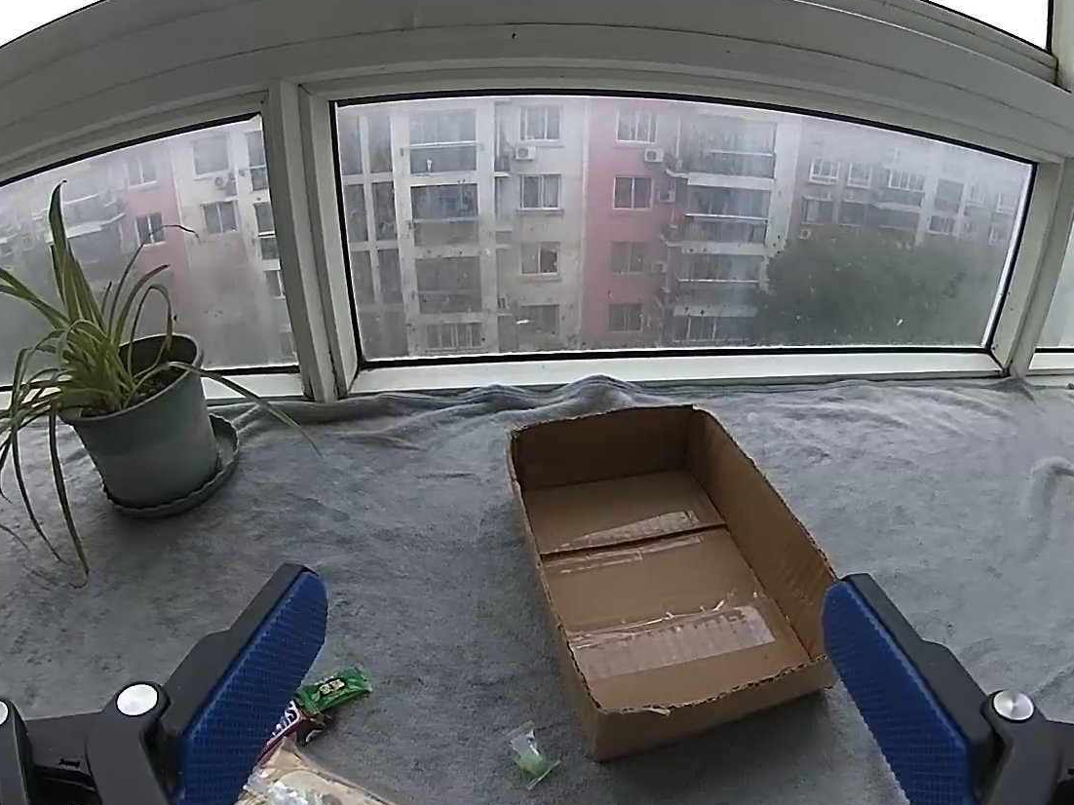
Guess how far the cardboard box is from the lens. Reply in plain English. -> Its depth is about 42.0 centimetres.
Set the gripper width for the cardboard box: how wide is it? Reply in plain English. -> About 18.5 centimetres, judging by the image.
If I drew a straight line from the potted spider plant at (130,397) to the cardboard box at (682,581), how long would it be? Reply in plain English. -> They're about 48.7 centimetres apart.
